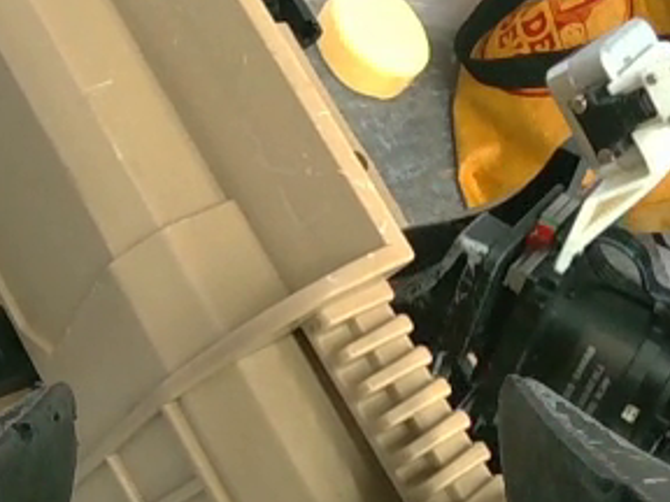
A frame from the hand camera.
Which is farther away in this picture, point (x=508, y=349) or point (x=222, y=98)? point (x=508, y=349)
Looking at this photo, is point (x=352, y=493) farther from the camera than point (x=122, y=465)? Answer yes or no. no
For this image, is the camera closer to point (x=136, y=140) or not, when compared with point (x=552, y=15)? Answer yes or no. yes
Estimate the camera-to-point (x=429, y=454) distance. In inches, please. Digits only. 7
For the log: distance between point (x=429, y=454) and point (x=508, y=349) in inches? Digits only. 6
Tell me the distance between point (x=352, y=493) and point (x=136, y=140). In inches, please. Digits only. 3
